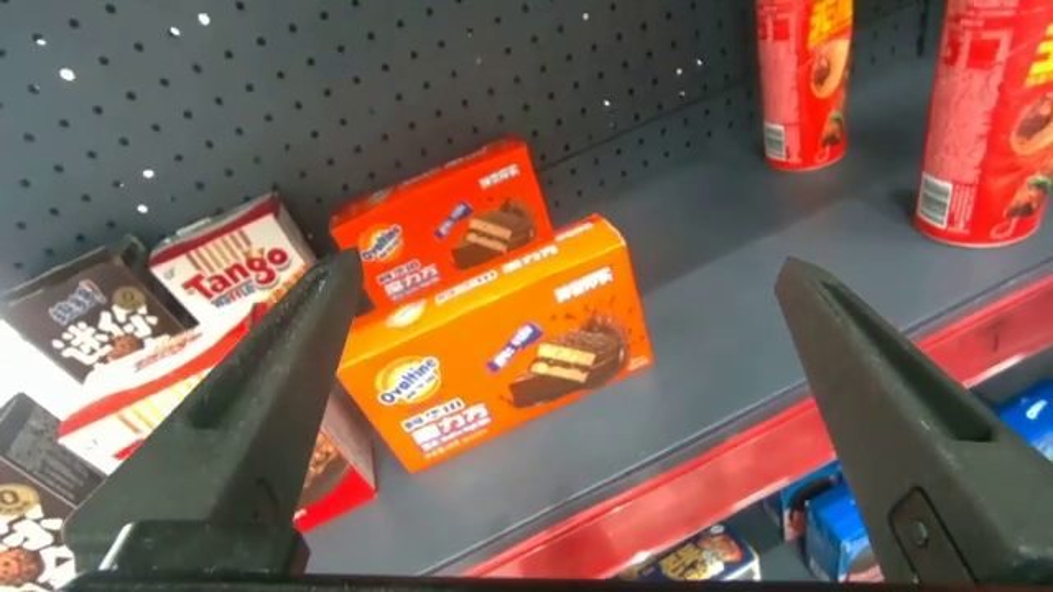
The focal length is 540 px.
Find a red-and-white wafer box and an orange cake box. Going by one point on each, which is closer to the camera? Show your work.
Red-and-white wafer box: pixel (227, 257), depth ≈ 40.4 cm
Orange cake box: pixel (491, 352), depth ≈ 31.1 cm
Compare the depths: 31.1 < 40.4
Closer: orange cake box
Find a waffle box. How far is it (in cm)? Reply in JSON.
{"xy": [50, 479], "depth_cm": 26.4}
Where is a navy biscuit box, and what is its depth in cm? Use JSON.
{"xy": [783, 507], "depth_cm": 61.9}
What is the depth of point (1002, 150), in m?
0.312
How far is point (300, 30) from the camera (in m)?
0.393
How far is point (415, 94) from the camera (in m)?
0.445
